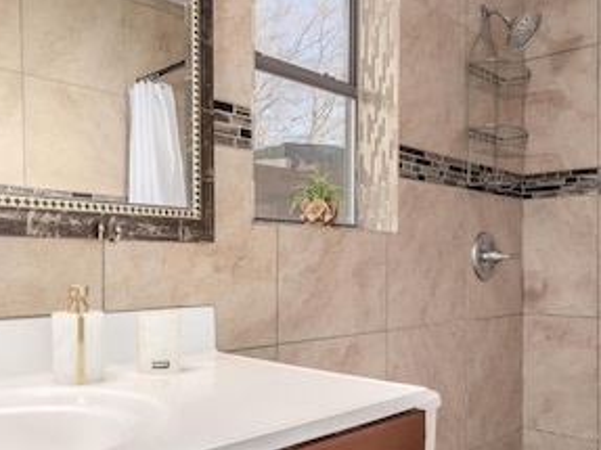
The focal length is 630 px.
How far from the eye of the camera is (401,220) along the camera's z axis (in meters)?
1.98

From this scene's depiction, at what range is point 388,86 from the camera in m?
2.04

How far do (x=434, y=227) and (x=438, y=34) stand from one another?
0.67 metres

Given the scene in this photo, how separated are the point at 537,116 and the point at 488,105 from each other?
273 mm

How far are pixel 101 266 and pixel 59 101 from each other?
32cm

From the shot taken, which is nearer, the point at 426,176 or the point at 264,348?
the point at 264,348

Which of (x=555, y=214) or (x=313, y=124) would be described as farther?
(x=555, y=214)

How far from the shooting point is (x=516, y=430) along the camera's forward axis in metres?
2.55

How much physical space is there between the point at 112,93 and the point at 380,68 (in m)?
1.06

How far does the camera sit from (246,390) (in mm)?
1000

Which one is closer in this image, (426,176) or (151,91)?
(151,91)

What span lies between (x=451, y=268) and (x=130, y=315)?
4.23 ft

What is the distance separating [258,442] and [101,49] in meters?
0.86

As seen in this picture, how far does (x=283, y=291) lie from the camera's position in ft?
5.24

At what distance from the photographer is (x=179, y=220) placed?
53.2 inches

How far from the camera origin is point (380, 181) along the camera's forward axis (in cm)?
202

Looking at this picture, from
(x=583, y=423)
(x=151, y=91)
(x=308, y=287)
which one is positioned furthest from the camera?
(x=583, y=423)

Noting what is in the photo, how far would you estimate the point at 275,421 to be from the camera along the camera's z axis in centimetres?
80

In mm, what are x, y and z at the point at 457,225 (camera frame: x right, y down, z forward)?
(561, 4, 2241)

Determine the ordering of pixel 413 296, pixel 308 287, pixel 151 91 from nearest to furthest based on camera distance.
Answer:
pixel 151 91 < pixel 308 287 < pixel 413 296

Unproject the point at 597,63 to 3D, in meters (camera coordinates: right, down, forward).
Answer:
(1.15, -0.62, 2.46)

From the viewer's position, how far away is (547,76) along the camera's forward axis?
260 centimetres

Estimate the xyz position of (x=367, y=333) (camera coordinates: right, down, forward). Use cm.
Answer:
(20, 33, 185)
